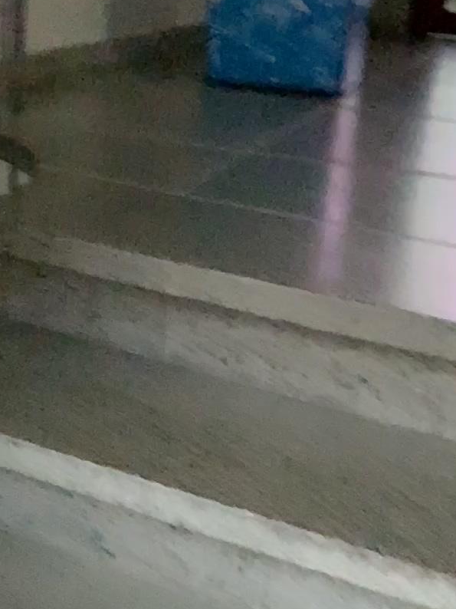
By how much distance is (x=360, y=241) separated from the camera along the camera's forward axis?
1.85m

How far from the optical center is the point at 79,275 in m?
1.82

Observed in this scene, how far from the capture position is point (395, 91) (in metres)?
3.50

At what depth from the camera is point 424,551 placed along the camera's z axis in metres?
1.31

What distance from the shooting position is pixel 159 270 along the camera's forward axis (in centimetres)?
173

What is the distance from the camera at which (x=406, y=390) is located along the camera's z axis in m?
1.61

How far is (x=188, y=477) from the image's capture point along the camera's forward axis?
4.65ft

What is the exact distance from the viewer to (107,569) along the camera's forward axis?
1.50 m

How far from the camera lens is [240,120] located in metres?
2.76
